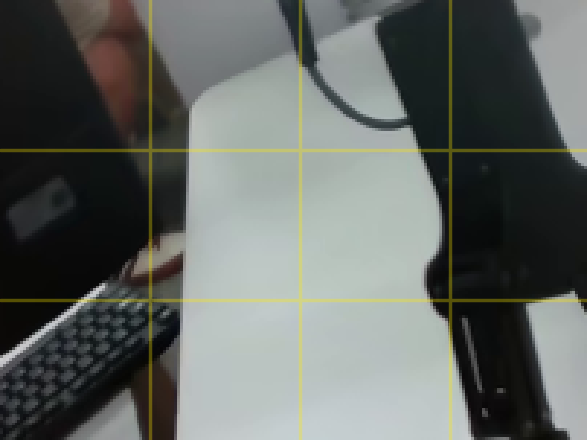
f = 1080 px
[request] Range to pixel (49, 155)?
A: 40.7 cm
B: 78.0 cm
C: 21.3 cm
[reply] B
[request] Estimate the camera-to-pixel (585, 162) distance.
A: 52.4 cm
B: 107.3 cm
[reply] A
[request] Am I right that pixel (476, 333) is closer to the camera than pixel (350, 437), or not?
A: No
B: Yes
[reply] B
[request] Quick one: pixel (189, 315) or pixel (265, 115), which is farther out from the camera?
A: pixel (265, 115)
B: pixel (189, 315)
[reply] A
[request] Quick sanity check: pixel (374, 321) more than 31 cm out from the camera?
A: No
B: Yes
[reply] B
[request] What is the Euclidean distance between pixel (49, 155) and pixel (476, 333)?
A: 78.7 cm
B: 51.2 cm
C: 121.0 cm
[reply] B
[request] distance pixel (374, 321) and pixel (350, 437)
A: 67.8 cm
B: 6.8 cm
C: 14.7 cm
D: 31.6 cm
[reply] B
